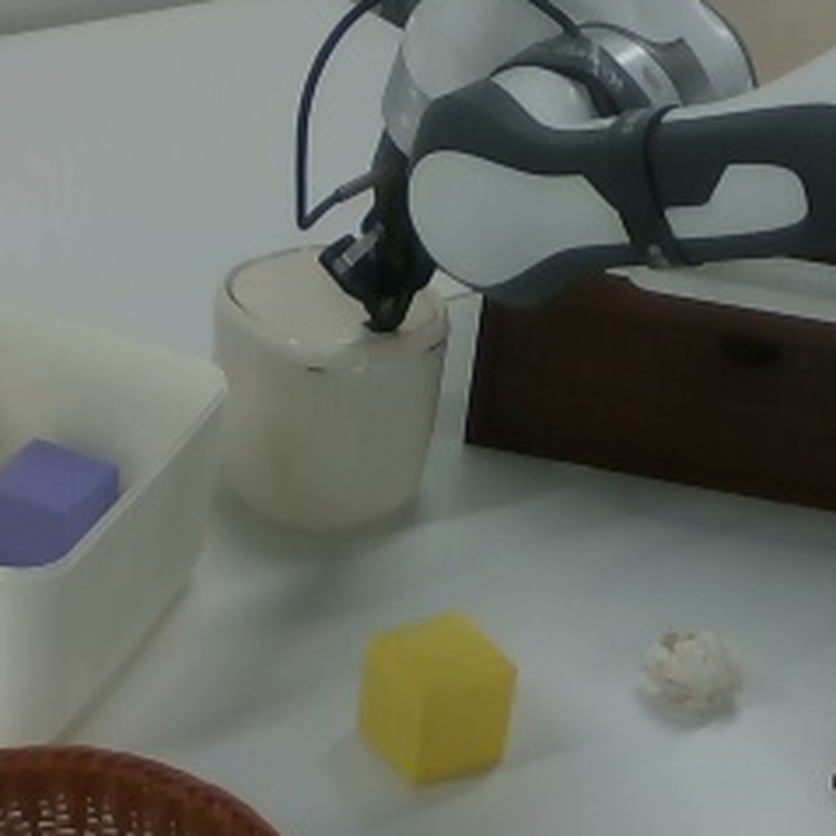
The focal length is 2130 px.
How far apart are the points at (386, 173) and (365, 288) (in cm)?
7.9
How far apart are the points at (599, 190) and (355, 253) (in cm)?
29.8
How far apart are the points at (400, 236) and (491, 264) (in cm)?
22.3
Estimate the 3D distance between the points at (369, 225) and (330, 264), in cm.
3.0
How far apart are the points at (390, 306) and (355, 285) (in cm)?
8.1
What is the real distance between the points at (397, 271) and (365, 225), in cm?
4.9
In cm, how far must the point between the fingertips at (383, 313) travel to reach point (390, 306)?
2.6
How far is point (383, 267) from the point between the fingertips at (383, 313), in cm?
5.1
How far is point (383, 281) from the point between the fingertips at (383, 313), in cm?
5.6
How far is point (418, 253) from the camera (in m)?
1.170
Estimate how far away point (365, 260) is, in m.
1.171
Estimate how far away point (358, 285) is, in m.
1.171
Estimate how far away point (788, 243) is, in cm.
84.0
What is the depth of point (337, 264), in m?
1.164
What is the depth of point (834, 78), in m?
0.812
